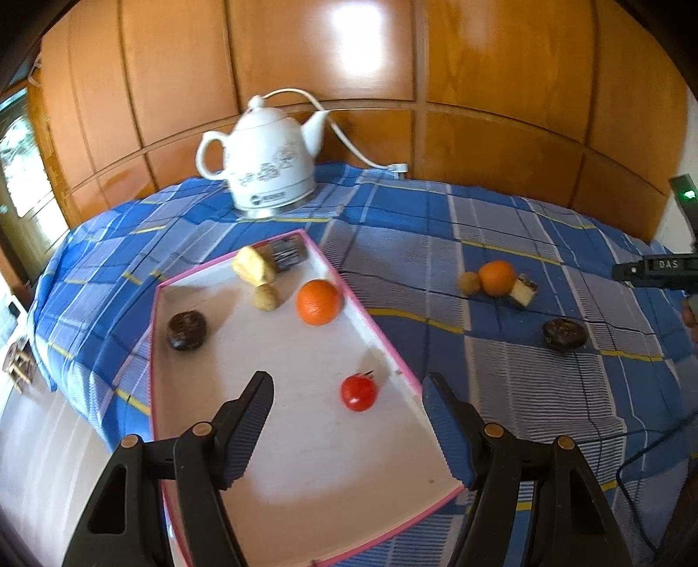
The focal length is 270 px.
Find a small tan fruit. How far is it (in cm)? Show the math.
Position in the image: (266, 298)
Edge pixels: (261, 285), (270, 311)
Size in the image = √((270 - 261)² + (311 - 285)²) = 28 px
True size ≈ 2.6 cm
Distance = focal length · true size / size in the image = 270 · 2.6 / 28 = 25.1 cm
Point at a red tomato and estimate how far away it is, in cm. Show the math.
Position in the image: (359, 393)
Edge pixels: (340, 399), (378, 386)
Size in the image = √((378 - 340)² + (399 - 386)²) = 40 px
True size ≈ 2.7 cm
Distance = focal length · true size / size in the image = 270 · 2.7 / 40 = 18.2 cm
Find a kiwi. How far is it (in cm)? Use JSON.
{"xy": [469, 282], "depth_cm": 25.4}
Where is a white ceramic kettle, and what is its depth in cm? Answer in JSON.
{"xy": [266, 166], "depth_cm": 34.7}
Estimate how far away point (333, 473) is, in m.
0.15
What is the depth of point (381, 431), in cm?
17.1
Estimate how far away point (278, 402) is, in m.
0.19
